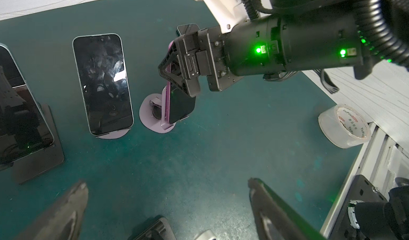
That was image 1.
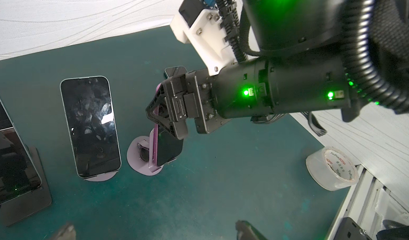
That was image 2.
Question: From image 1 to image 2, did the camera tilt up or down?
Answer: Up.

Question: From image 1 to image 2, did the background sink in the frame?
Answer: Yes.

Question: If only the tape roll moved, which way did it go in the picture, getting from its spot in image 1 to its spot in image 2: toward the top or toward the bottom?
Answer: Toward the bottom.

